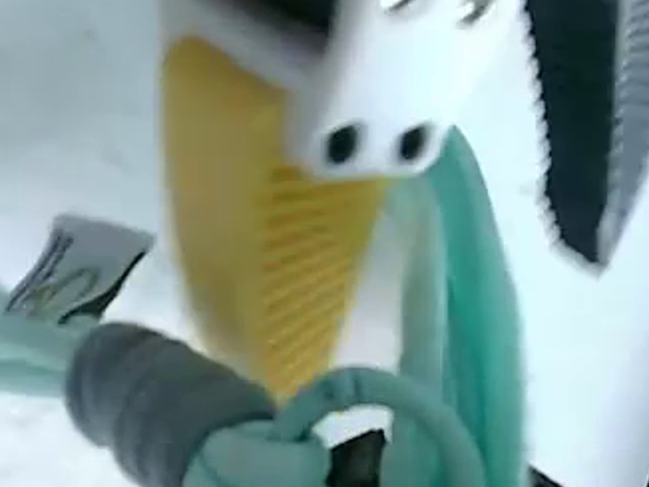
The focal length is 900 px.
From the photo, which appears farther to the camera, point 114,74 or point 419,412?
point 114,74

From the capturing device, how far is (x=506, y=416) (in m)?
0.109

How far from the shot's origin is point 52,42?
0.301 meters

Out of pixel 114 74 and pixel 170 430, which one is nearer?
pixel 170 430

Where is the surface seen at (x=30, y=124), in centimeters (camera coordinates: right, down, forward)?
(-8.9, -3.6, 29.8)

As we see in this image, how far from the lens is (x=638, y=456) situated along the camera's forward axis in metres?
0.573

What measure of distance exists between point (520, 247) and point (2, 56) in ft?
0.885

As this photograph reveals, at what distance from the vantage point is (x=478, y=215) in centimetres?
12.4

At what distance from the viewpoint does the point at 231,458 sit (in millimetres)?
105

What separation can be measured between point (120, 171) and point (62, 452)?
0.313 ft

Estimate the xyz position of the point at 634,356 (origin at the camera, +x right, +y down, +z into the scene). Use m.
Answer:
(0.199, 0.073, 0.557)

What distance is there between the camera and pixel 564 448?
0.514m

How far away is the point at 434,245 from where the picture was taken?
0.401 feet

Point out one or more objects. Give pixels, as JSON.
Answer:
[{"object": "knotted teal pull cord", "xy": [251, 486]}]

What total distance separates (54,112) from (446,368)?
0.719 ft

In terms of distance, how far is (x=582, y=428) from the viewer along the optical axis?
525 millimetres

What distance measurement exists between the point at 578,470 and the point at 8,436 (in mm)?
347

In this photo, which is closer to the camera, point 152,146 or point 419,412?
point 419,412
